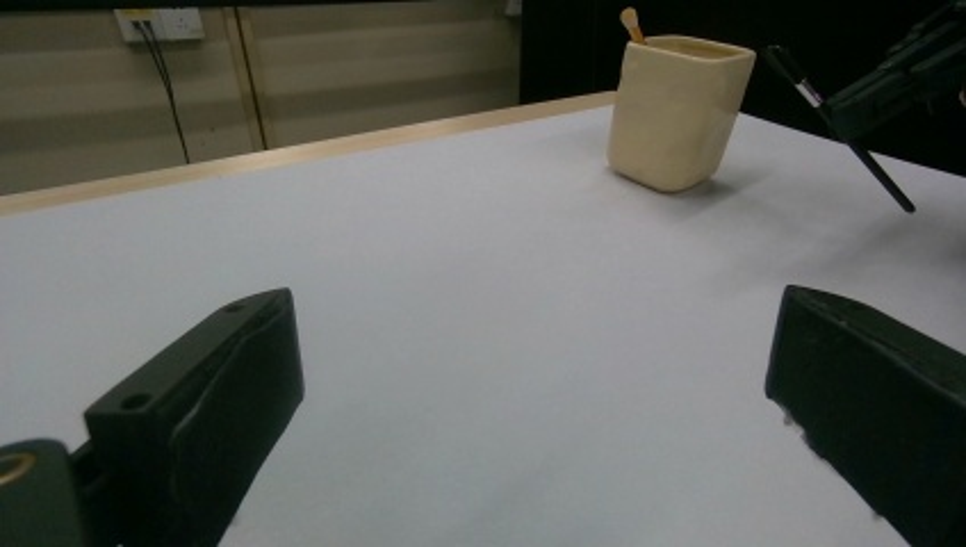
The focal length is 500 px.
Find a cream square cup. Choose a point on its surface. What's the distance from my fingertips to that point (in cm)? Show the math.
Where the fingertips would meet: pixel (525, 307), depth ≈ 11.4 cm
Cream square cup: pixel (686, 74), depth ≈ 36.6 cm
Forward = object depth − fingertip depth = 36.6 − 11.4 = 25.2 cm
Right of the fingertips ≈ 14.1 cm
Down from the fingertips ≈ -15.6 cm
Straight-line distance = √(forward² + right² + down²) = √(25.2² + 14.1² + (-15.6)²) = 32.8 cm
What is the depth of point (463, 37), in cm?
166.8
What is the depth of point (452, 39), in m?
1.648
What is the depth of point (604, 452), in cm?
21.2
